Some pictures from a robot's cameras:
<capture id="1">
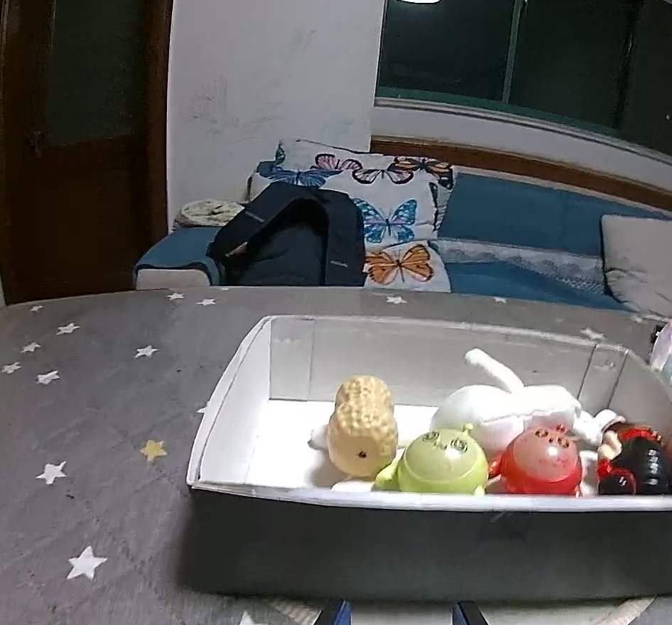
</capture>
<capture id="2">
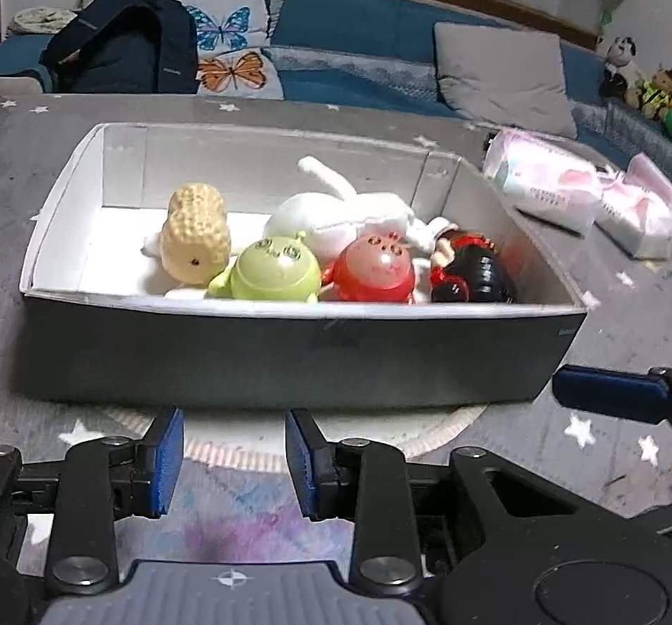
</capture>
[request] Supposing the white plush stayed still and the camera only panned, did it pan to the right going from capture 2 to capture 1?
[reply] No.
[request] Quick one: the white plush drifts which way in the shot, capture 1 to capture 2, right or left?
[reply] Left.
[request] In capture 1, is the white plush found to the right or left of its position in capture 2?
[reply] Right.
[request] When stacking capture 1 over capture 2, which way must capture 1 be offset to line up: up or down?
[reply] Up.
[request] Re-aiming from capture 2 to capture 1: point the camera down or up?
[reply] Up.
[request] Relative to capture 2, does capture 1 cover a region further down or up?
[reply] Up.
